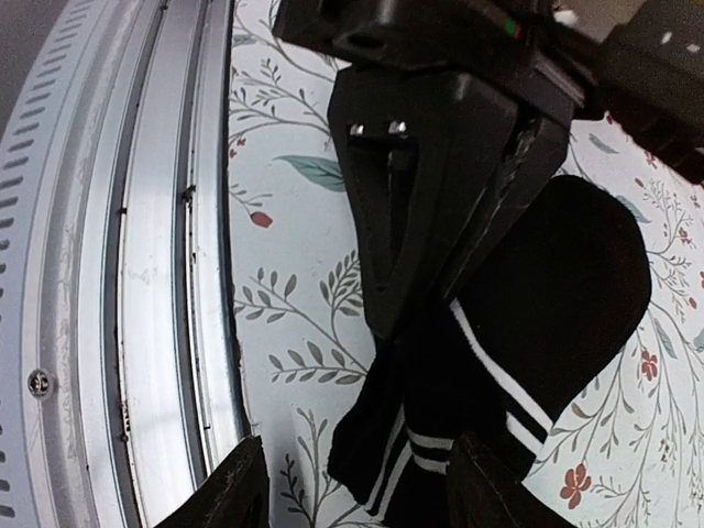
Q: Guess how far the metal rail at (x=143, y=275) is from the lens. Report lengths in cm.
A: 12.3
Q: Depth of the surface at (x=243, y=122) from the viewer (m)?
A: 0.153
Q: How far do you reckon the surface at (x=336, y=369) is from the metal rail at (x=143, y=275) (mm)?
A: 78
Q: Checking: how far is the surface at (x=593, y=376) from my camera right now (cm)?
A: 13.2
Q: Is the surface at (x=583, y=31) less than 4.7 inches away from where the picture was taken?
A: yes
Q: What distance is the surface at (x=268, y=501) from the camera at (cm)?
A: 10.4
